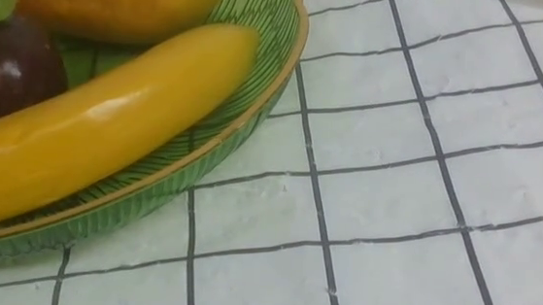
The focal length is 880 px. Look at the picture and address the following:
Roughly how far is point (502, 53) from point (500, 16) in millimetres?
28

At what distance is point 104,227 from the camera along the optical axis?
0.30 m

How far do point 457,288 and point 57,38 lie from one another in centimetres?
24.6

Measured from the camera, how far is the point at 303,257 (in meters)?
0.30

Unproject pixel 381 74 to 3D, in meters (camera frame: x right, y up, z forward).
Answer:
(0.047, 0.033, 0.384)

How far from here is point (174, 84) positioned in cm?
34.7

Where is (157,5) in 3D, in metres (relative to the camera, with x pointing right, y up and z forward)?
(-0.049, 0.062, 0.380)

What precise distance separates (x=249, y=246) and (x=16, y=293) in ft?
0.28

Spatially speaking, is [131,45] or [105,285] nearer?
[105,285]

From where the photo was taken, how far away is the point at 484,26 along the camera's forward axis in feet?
1.31

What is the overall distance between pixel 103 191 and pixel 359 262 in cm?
10.9

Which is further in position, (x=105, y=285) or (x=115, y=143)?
(x=115, y=143)

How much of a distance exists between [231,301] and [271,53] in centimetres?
11.8

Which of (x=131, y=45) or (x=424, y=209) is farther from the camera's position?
(x=131, y=45)

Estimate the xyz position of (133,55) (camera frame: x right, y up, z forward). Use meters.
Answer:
(-0.065, 0.046, 0.418)

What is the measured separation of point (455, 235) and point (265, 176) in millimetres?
76

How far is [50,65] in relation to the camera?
0.35 meters

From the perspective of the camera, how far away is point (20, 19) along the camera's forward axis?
351 millimetres

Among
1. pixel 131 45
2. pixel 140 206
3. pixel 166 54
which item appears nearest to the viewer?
pixel 140 206

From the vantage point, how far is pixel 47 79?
0.35 m

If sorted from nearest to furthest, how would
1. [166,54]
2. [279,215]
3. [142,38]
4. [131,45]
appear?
1. [279,215]
2. [166,54]
3. [142,38]
4. [131,45]

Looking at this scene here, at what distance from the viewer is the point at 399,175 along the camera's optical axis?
1.088ft

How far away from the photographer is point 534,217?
307 mm
